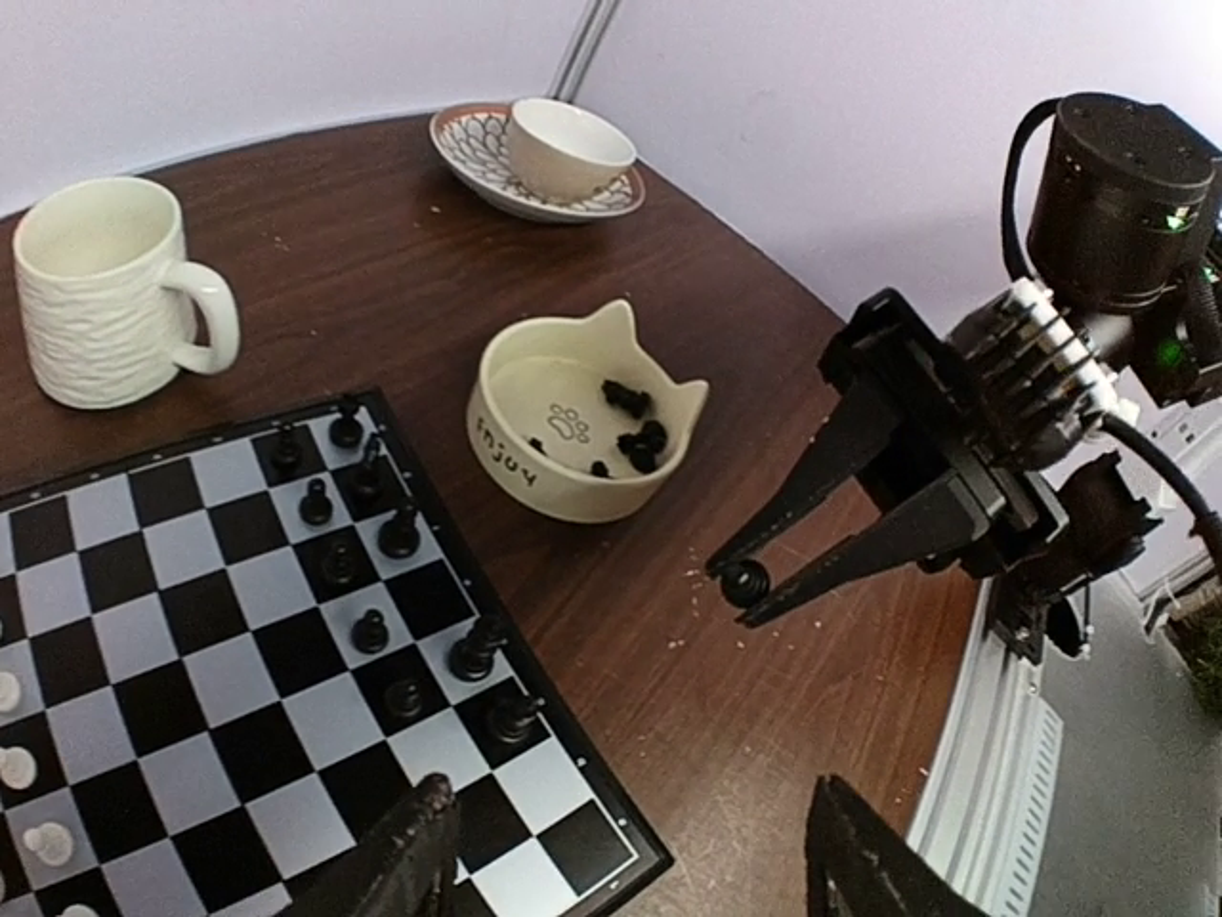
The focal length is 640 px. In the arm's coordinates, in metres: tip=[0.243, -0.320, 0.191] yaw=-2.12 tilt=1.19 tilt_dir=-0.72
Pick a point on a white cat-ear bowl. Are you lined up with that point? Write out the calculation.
White cat-ear bowl: pixel (545, 367)
Going straight down, the gripper lands at: (456, 882)
Error right in the image ~ 0.006 m
Error up in the image ~ 0.296 m
Image right, in the arm's axes = (cos(yaw), sin(yaw)) = (cos(-2.12), sin(-2.12)) = (-0.522, -0.853)
Image up, in the arm's axes = (-sin(yaw), cos(yaw)) = (0.853, -0.522)
Move = error right * image right + error up * image up = 0.006 * (-0.522, -0.853) + 0.296 * (0.853, -0.522) = (0.249, -0.160) m
New position = tip + move = (0.243, -0.320) + (0.249, -0.160) = (0.492, -0.480) m
Distance to move = sqrt(0.249**2 + (-0.160)**2) = 0.296 m
Lined up (within 0.02 m)? 0.296 >= 0.02, so no
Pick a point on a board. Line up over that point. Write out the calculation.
Board: pixel (218, 746)
Going straight down, the gripper lands at: (456, 882)
Error right in the image ~ -0.100 m
Error up in the image ~ 0.030 m
Image right, in the arm's axes = (cos(yaw), sin(yaw)) = (cos(-2.12), sin(-2.12)) = (-0.522, -0.853)
Image up, in the arm's axes = (-sin(yaw), cos(yaw)) = (0.853, -0.522)
Move = error right * image right + error up * image up = -0.100 * (-0.522, -0.853) + 0.030 * (0.853, -0.522) = (0.078, 0.070) m
New position = tip + move = (0.243, -0.320) + (0.078, 0.070) = (0.321, -0.250) m
Distance to move = sqrt(0.078**2 + 0.070**2) = 0.105 m
Lined up to begin with (within 0.02 m)? 0.105 >= 0.02, so no
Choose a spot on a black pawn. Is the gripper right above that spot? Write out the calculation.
Black pawn: pixel (472, 658)
Going straight down, the gripper lands at: (456, 882)
Error right in the image ~ -0.008 m, after correcting for the viewing angle (in raw pixels, the point is right of the landing spot)
Error up in the image ~ 0.089 m
Image right, in the arm's axes = (cos(yaw), sin(yaw)) = (cos(-2.12), sin(-2.12)) = (-0.522, -0.853)
Image up, in the arm's axes = (-sin(yaw), cos(yaw)) = (0.853, -0.522)
Move = error right * image right + error up * image up = -0.008 * (-0.522, -0.853) + 0.089 * (0.853, -0.522) = (0.080, -0.040) m
New position = tip + move = (0.243, -0.320) + (0.080, -0.040) = (0.323, -0.360) m
Distance to move = sqrt(0.080**2 + (-0.040)**2) = 0.089 m
Lined up (within 0.02 m)? 0.089 >= 0.02, so no
